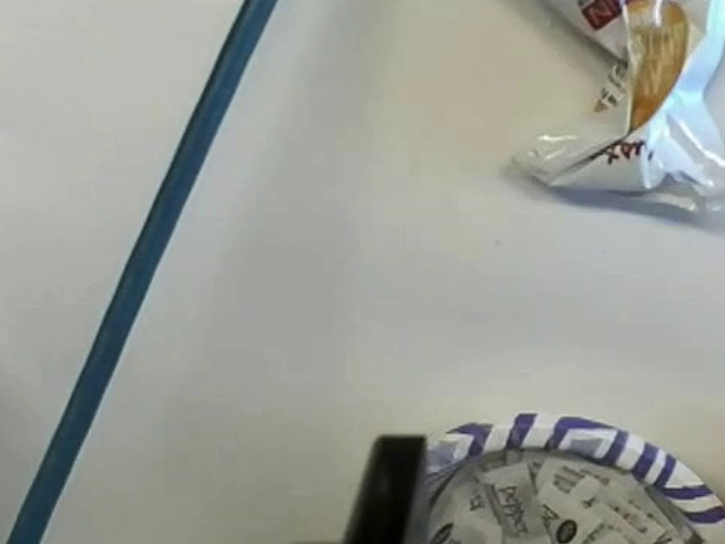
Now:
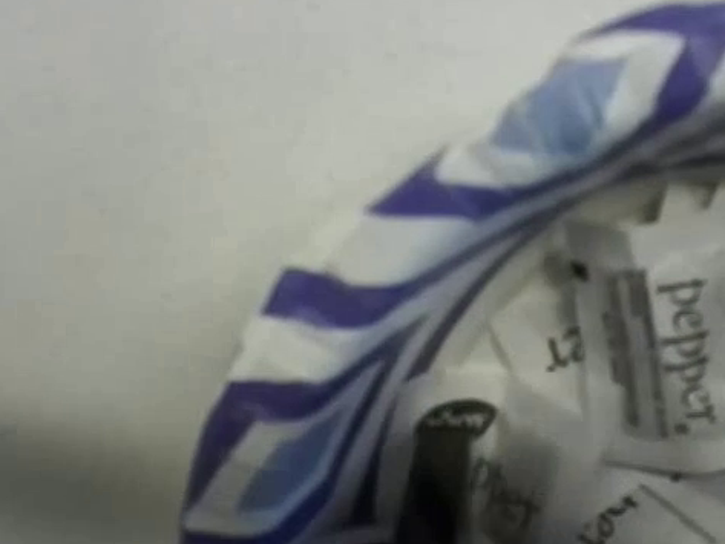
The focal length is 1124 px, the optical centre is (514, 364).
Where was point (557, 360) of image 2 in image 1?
[475, 509]
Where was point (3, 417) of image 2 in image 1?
[292, 519]
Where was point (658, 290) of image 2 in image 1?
[500, 489]
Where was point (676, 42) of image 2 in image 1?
[471, 436]
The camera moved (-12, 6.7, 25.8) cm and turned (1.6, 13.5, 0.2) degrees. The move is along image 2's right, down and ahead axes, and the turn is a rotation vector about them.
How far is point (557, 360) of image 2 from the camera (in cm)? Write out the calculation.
Match in image 1: (475, 509)
Lens distortion: small
With the camera's turn undone = (475, 509) rotated by (-1.6, -13.5, -0.2) degrees = (202, 548)
Disparity in x = 202 - 557 = -355 px
Pixels from centre = 202 - 514 = -312 px
Depth = (focal length × move right - pixels from centre × move ahead) / disparity = (1124 × (-12) - (-312) × 25.8) / (-355) = (-13488 - (-8049.6)) / (-355) = -5438.4 / (-355) = 15.3 cm
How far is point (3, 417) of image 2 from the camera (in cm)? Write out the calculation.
Match in image 1: (292, 519)
Lens distortion: small
With the camera's turn undone = (292, 519) rotated by (-1.6, -13.5, -0.2) degrees = (-3, 566)
Disparity in y = 566 - 417 = 149 px
Pixels from centre = 566 - 364 = 202 px
Depth = (focal length × move down - pixels from centre × move ahead) / disparity = (1124 × 6.7 - 202 × 25.8) / 149 = (7530.8 - 5211.6) / 149 = 2319.2 / 149 = 15.6 cm
